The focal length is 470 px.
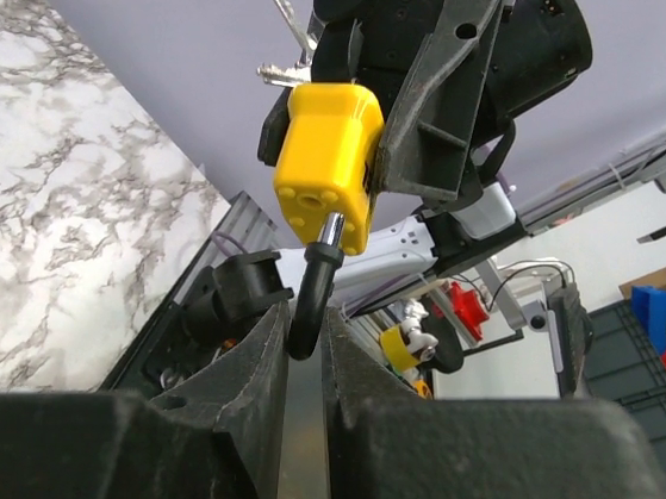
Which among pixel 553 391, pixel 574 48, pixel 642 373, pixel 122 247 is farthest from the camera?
pixel 553 391

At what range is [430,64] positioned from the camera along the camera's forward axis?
162mm

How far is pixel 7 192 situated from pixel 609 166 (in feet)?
2.510

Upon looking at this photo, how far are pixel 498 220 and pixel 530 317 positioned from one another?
0.363 metres

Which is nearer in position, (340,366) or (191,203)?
(340,366)

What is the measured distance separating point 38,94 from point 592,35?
2.293ft

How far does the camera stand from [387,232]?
0.546 m

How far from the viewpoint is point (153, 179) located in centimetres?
65.2

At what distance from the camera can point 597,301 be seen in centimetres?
260.1

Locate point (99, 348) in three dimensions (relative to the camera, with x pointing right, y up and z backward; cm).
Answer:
(-23.7, -10.1, -46.6)

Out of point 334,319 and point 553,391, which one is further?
point 553,391

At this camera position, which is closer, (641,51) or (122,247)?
(122,247)

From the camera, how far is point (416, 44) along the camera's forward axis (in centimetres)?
20.0

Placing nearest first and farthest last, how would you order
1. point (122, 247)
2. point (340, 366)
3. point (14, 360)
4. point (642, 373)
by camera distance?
point (340, 366) → point (14, 360) → point (122, 247) → point (642, 373)

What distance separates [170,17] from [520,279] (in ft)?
2.259

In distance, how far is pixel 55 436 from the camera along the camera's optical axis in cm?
3.2

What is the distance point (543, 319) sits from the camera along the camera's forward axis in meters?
0.774

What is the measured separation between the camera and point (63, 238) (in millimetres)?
492

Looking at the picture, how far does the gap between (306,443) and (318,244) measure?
0.578 meters

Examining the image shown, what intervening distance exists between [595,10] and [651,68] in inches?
4.44

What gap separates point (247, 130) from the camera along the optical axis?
751mm

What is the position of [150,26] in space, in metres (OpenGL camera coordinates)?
(-0.267, 0.327, -0.680)

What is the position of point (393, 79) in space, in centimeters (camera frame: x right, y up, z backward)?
(2.6, 7.4, -20.5)
